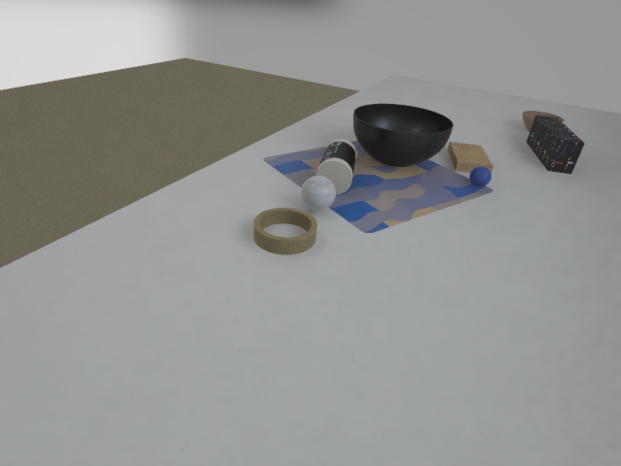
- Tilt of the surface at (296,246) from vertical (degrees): 0
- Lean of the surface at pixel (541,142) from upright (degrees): 0
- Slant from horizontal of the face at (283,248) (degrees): 90
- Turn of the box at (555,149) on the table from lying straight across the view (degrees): 79
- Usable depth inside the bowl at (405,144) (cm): 8.7
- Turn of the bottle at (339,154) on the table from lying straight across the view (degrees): 81
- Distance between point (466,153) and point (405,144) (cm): 20.3
